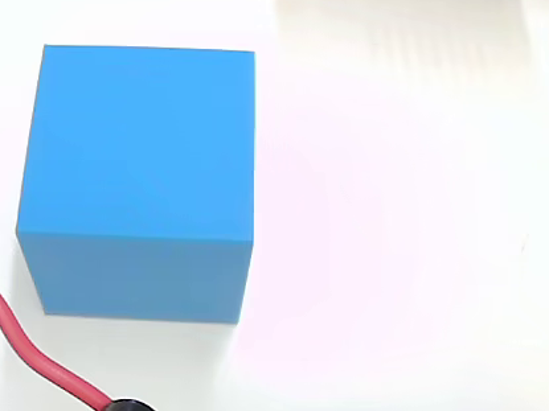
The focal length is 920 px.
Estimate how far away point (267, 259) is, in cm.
26.2
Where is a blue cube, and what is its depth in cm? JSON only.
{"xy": [136, 213], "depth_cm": 20.3}
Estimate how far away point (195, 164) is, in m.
0.209
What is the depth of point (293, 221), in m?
0.268
